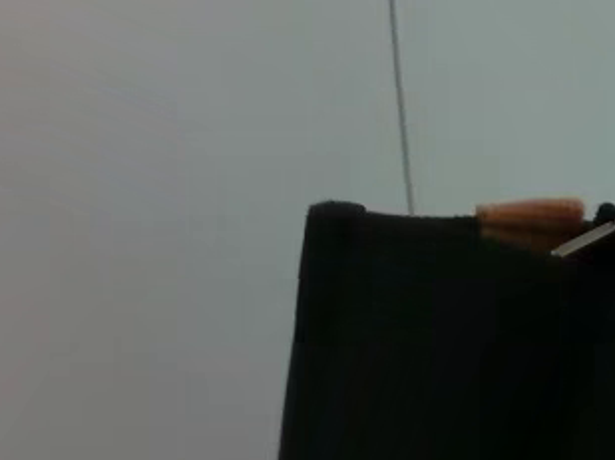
(1) Need to know if pixel <22, 26> is further from the camera than pixel <452, 78>.
Solution: no
(2) I want to know how far pixel <331, 36> is from the camera.
Solution: 553mm
(3) Can you tell me which is farther away, pixel <480, 166> or pixel <291, 50>?
Solution: pixel <480, 166>
(4) If I'm looking through this camera, how far away is pixel <257, 8>?
Solution: 524mm
